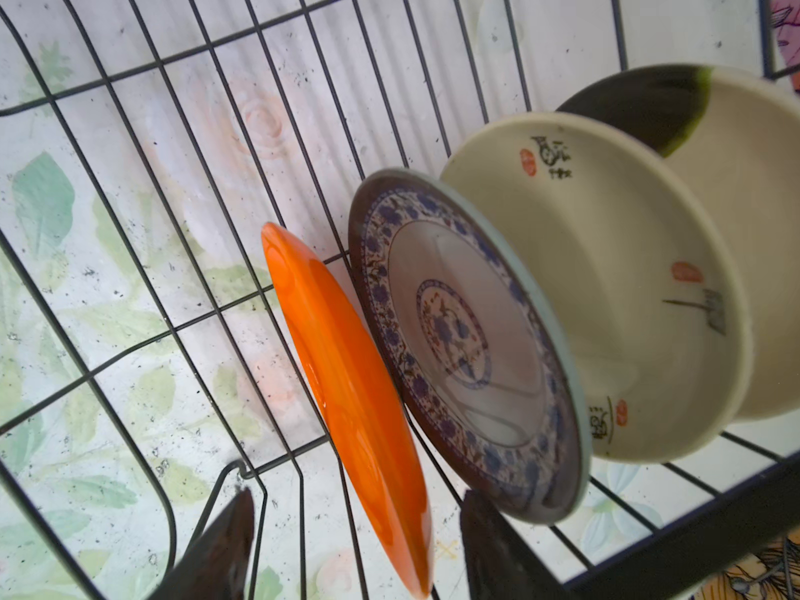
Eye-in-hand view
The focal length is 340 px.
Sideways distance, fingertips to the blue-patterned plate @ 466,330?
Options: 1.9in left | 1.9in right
1.9in right

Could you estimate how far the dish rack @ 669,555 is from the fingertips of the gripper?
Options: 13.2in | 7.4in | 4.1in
4.1in

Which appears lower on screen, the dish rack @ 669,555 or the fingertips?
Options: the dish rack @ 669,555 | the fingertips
the dish rack @ 669,555

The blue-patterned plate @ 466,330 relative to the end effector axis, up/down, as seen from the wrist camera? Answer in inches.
0.7in up

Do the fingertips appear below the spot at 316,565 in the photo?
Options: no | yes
no

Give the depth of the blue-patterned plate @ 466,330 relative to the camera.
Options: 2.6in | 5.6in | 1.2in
5.6in

